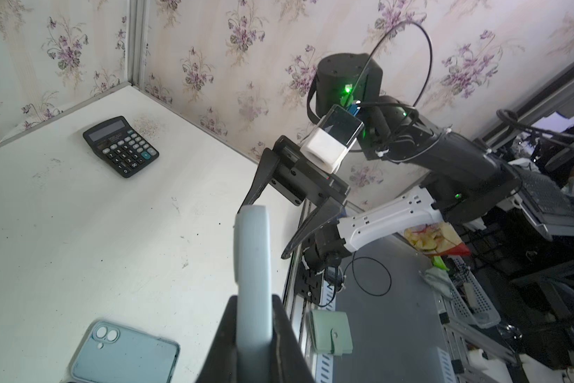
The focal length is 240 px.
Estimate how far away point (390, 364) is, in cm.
56.8
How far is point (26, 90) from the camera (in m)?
0.553
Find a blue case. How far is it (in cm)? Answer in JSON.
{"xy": [135, 359], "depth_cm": 39.1}
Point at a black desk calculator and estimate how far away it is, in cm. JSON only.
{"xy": [119, 145], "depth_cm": 60.9}
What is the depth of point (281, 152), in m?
0.285
